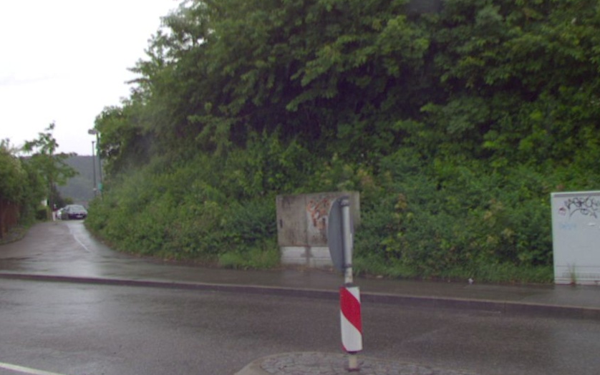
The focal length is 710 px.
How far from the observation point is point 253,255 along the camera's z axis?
15.9 metres

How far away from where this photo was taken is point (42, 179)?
44564 mm

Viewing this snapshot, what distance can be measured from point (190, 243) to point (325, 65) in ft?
17.0

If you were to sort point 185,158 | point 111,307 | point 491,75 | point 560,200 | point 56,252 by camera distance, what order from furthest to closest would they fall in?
point 185,158 → point 56,252 → point 491,75 → point 560,200 → point 111,307

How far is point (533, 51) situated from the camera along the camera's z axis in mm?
15354

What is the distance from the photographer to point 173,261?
17363 mm

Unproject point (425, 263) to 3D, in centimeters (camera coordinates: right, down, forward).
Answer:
(234, 139, 1370)

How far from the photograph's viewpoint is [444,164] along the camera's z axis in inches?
629

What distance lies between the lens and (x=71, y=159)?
46785mm

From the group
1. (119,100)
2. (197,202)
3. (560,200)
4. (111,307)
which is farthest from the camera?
(119,100)

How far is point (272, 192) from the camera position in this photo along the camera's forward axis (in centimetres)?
1728

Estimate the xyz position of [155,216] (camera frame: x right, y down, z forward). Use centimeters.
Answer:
(-392, 77, 1901)

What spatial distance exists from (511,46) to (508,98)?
3.70ft

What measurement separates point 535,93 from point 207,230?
8198 mm

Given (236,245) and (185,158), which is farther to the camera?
(185,158)

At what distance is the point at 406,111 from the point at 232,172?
466 cm

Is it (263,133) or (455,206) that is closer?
(455,206)

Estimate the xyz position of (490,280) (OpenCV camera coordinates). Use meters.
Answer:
(3.36, 1.61, 13.02)

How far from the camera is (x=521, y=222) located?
13.1 meters

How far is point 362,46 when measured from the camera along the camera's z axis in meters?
16.7

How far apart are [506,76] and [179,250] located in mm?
8391

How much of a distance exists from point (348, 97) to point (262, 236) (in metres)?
4.42

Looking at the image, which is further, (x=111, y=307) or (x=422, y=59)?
(x=422, y=59)
